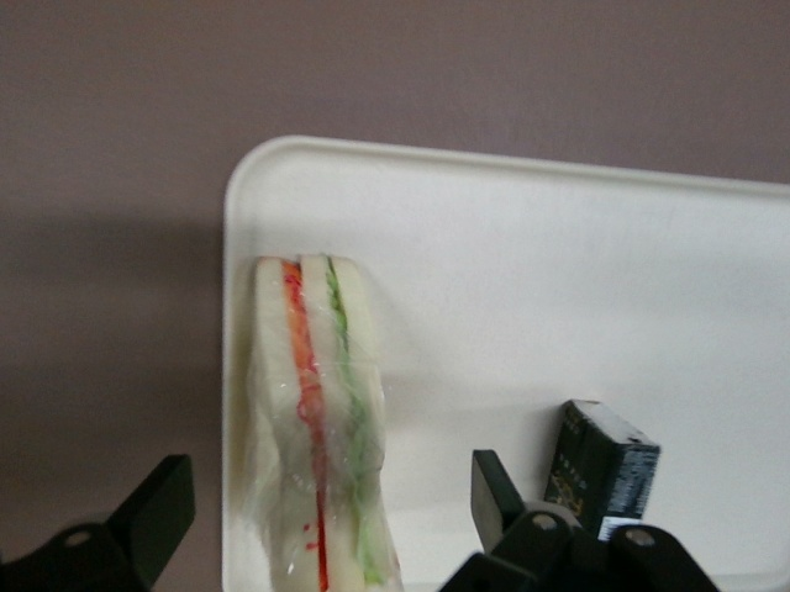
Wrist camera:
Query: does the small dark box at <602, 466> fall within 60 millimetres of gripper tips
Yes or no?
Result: no
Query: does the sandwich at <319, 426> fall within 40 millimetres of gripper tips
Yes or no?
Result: yes
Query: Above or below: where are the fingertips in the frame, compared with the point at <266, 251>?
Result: below
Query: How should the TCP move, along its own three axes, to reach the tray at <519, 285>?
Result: 78 millimetres right, 45 millimetres up, 103 millimetres forward
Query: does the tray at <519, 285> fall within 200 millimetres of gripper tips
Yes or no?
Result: yes
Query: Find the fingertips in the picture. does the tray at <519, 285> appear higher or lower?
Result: higher
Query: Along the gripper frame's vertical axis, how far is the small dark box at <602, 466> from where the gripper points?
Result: 38 millimetres down
